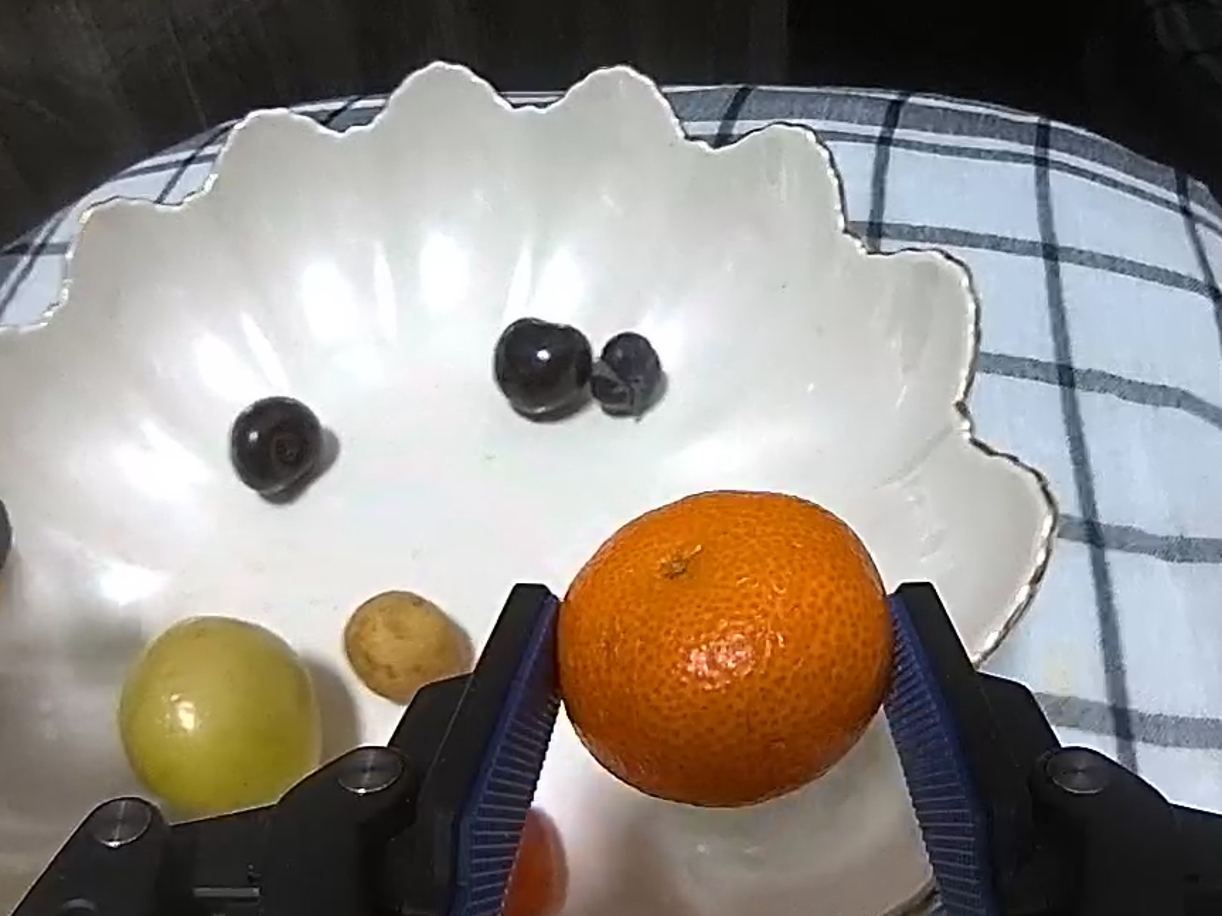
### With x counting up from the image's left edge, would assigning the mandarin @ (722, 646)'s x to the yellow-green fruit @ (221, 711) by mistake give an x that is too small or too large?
Too large.

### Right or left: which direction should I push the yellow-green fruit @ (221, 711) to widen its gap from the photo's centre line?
Left.

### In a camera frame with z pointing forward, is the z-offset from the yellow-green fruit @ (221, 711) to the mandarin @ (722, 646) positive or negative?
Negative.

